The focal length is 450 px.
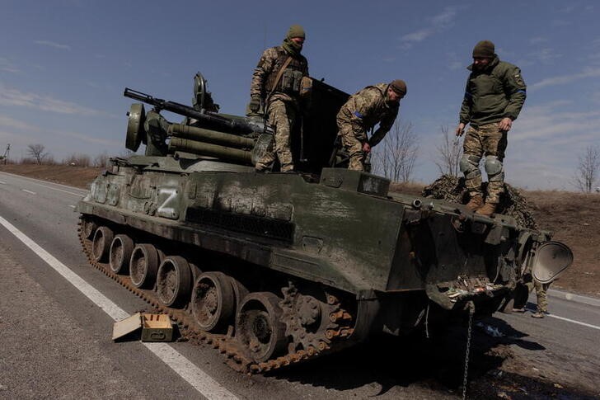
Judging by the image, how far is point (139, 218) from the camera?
20.5ft

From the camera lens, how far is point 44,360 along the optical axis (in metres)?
4.00

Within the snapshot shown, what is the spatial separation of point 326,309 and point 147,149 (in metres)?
5.26

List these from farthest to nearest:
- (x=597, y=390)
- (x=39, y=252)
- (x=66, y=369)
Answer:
(x=39, y=252)
(x=597, y=390)
(x=66, y=369)

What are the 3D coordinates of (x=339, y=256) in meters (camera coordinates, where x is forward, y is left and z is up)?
(3.64, -0.32, -0.46)

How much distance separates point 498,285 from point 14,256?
8102 mm

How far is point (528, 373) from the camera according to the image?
16.1 feet

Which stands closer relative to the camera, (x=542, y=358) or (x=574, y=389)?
(x=574, y=389)

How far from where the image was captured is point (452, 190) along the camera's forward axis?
6789mm

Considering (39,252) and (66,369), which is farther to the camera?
(39,252)

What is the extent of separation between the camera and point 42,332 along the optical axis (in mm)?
4652

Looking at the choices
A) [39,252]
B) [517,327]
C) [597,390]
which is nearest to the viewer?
[597,390]

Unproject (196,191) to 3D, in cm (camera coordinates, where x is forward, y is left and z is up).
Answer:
(547, 126, 10)

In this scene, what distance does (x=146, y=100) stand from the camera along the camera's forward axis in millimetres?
6973

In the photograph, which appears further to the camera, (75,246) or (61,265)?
(75,246)

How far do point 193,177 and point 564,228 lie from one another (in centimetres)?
1559

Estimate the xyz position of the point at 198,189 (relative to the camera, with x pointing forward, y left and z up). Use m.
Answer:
(5.45, 1.24, 0.13)

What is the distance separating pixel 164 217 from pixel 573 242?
14642mm

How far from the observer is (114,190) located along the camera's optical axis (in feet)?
25.3

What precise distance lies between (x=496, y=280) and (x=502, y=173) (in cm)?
162

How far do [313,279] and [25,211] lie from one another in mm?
15017

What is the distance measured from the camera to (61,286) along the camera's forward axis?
6500mm

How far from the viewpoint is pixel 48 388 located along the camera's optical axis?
11.4ft
